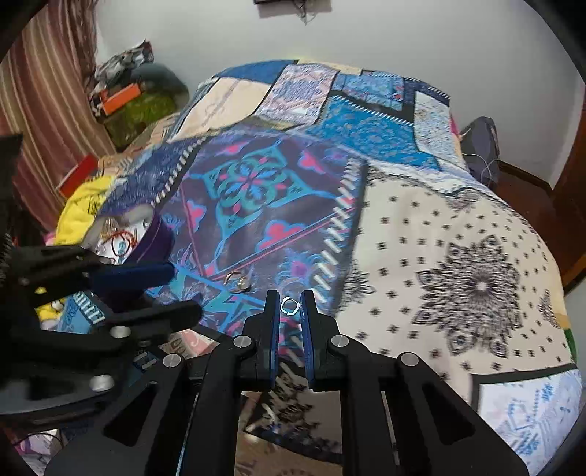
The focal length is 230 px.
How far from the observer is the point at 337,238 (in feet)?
0.582

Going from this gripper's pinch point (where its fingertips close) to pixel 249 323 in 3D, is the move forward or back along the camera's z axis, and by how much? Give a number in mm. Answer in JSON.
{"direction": "back", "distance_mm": 36}

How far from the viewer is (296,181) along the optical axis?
0.680 feet

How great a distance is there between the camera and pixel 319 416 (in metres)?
0.104

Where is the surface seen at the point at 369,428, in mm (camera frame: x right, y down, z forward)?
(22, 48, 41)

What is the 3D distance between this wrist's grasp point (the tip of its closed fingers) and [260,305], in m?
0.040

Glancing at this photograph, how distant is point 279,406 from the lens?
11.5cm

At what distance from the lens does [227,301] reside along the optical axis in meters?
0.165

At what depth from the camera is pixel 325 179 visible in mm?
205

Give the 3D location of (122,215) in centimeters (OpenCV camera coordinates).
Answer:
(-16.7, -2.7, 18.8)

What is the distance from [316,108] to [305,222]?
0.412 m

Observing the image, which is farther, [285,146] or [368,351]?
[285,146]

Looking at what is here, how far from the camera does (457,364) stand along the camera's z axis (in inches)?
3.25

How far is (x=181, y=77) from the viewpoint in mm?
1233

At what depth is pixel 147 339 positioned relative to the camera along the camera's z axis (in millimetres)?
84

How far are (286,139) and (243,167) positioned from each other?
0.071m

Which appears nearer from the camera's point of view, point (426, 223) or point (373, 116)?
point (426, 223)

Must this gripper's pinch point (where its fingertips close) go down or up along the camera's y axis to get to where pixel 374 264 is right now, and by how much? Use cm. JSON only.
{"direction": "up", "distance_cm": 1.9}

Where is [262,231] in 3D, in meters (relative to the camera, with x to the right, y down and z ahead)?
(-0.019, -0.009, 0.188)

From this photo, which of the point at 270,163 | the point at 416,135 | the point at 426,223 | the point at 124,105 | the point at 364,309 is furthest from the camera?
the point at 124,105

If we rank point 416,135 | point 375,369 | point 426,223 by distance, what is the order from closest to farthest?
point 375,369, point 426,223, point 416,135

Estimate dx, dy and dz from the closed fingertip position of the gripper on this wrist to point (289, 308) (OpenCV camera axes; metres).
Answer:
(0.002, 0.011, 0.029)

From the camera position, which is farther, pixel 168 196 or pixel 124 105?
pixel 124 105

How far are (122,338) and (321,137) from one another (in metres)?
0.367

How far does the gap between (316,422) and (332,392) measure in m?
0.022

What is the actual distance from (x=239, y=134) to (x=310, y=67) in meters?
0.496

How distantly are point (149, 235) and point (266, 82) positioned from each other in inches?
23.35
